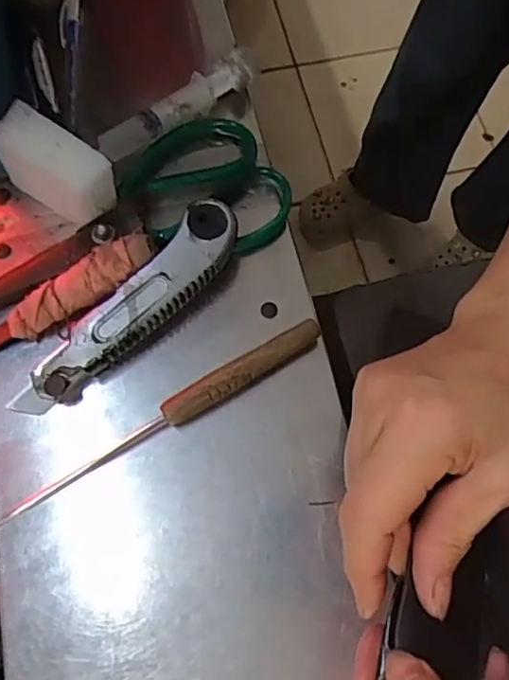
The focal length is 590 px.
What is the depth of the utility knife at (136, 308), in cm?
34.8
